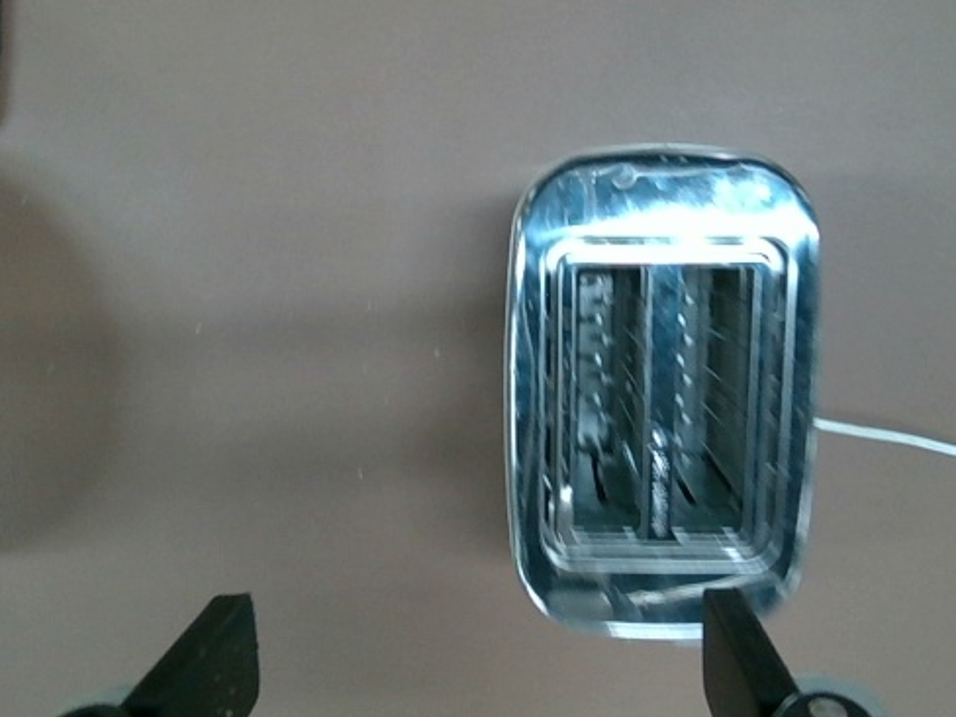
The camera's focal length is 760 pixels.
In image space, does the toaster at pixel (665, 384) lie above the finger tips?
yes
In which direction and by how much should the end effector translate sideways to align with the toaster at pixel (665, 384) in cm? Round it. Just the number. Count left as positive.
-8
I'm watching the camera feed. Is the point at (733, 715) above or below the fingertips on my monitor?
below
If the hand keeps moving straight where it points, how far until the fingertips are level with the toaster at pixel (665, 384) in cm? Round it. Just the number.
21
